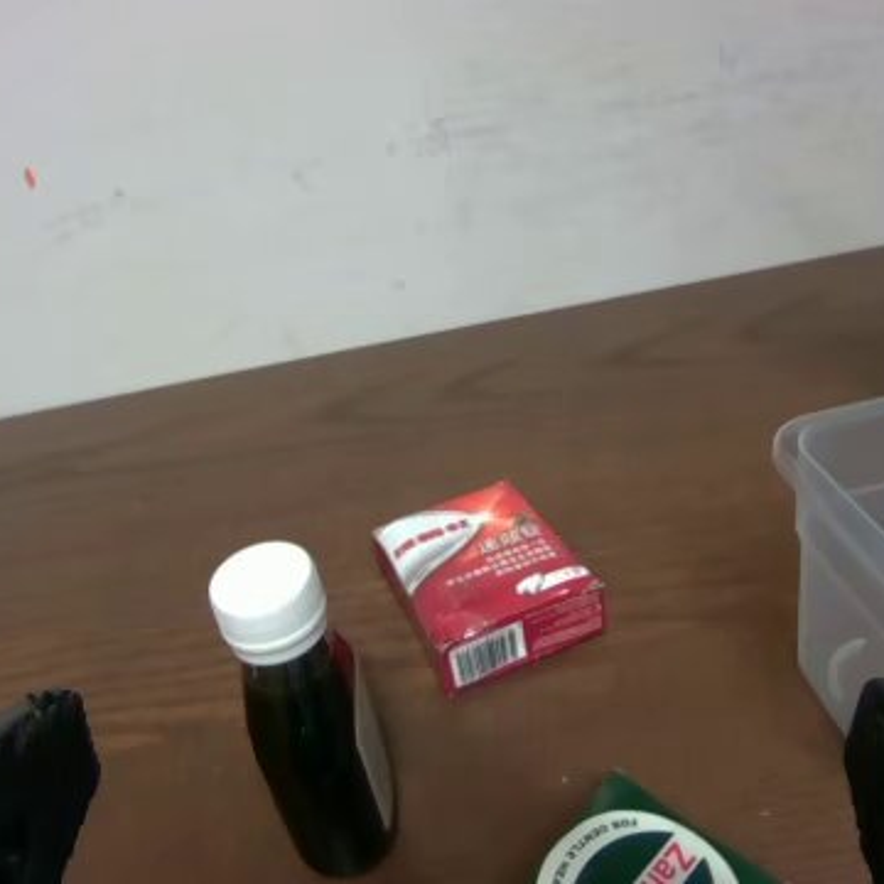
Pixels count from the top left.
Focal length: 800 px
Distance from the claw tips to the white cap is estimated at 0.135 m.
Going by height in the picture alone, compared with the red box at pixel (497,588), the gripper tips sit lower.
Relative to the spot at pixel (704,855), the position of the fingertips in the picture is higher.
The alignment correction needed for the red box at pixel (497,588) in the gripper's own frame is 0.019 m to the right and 0.119 m down.
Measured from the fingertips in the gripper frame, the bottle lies 0.039 m to the left, 0.105 m down and 0.099 m forward.
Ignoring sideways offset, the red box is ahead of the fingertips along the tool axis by 0.189 m.
